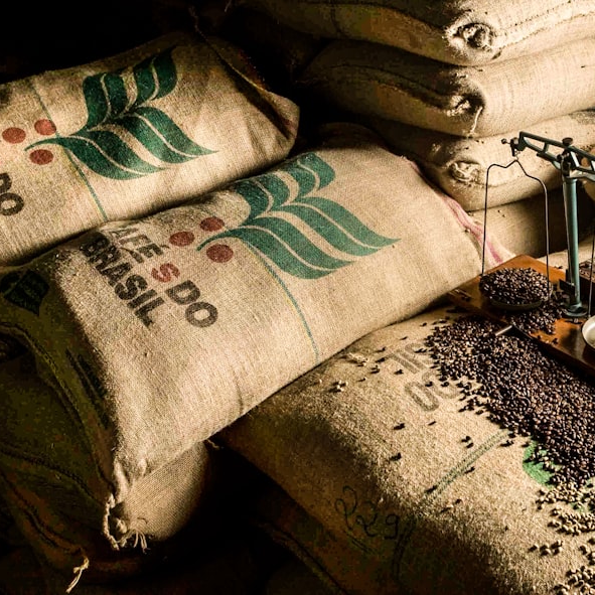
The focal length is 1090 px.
Could you estimate how far the coffee sack with green leaf print at (224, 296) is from the camera, in cm? No need to be exact.

182 cm

What's the z-distance of the wooden tray from the camera, in cm? No need to be exact.

190 cm

